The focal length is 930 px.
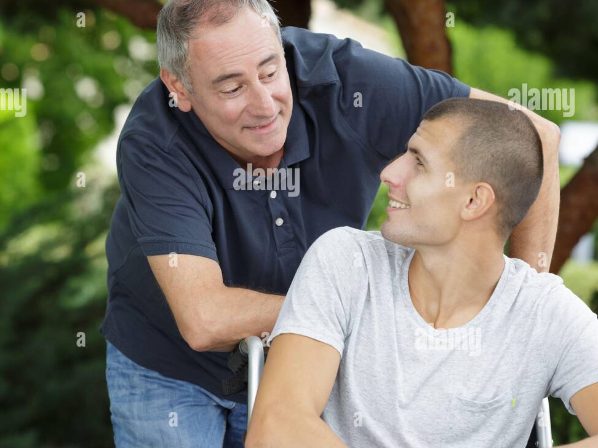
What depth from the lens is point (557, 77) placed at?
6.73 m

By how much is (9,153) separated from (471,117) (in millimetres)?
10455

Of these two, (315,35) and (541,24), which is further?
(541,24)

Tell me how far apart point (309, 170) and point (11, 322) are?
9.24ft

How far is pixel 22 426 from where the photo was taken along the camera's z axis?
4.48 m

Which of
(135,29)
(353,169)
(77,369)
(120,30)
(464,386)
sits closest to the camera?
(464,386)

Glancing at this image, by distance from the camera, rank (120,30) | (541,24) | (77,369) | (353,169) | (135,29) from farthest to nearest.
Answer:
(135,29), (120,30), (541,24), (77,369), (353,169)

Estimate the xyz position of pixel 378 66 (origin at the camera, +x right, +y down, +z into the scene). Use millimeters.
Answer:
(204, -407, 2407)

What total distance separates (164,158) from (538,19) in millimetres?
4028

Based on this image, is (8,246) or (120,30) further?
(120,30)

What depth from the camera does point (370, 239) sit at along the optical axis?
7.09 ft

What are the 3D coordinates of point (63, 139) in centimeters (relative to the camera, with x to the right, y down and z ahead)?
(-327, -117, 1281)

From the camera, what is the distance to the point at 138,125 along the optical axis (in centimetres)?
228

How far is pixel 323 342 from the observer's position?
1.97 m

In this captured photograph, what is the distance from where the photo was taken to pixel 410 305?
2070 millimetres

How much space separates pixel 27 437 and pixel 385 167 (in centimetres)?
241

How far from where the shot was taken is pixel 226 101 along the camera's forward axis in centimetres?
223

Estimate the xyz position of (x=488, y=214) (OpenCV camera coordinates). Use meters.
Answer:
(0.41, -0.02, 2.04)

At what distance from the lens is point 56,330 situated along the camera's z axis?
16.3ft

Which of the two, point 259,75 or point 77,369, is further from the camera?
point 77,369

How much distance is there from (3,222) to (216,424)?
29.4 feet

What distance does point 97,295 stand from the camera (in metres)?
5.78

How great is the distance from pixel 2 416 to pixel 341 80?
2.74 metres
